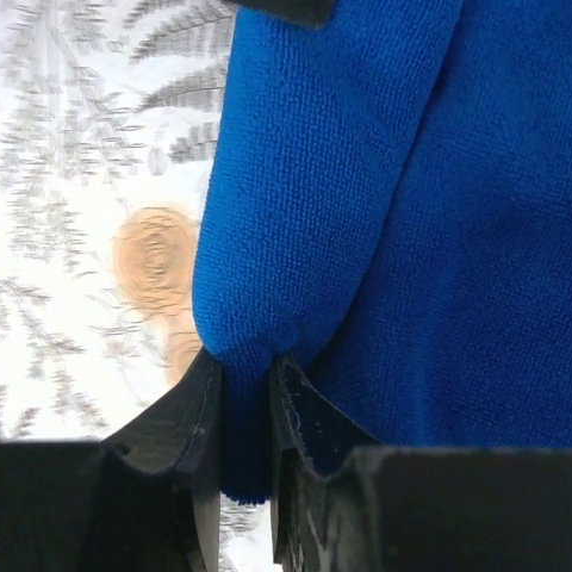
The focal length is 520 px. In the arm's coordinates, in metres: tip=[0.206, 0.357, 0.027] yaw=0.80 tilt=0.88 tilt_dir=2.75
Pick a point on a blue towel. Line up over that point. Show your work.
Blue towel: pixel (474, 232)
Spot straight below the gripper: (270, 342)
Gap right in the picture ~ 0.059 m
Gap up in the picture ~ 0.034 m
Picture right, in the arm's axes = (cos(yaw), sin(yaw)) = (cos(0.80), sin(0.80)) = (0.697, 0.717)
Picture up, in the arm's axes = (-sin(yaw), cos(yaw)) = (-0.717, 0.697)
Move = gap right * picture right + gap up * picture up = 0.059 * (0.697, 0.717) + 0.034 * (-0.717, 0.697) = (0.017, 0.066) m
Target = tip + move = (0.206, 0.357) + (0.017, 0.066) = (0.223, 0.423) m
Length of the move = sqrt(0.017**2 + 0.066**2) = 0.068 m
Lined up before the move (within 0.02 m)? 0.068 >= 0.02, so no
